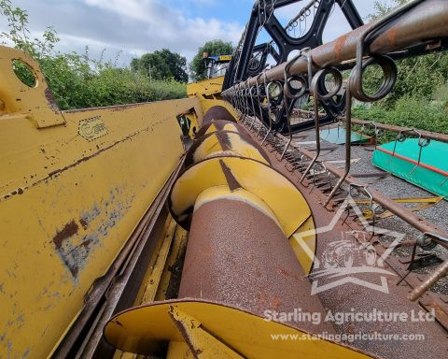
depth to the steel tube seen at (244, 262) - 0.79 metres
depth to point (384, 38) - 0.67 metres
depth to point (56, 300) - 0.85 metres
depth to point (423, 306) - 1.09 metres
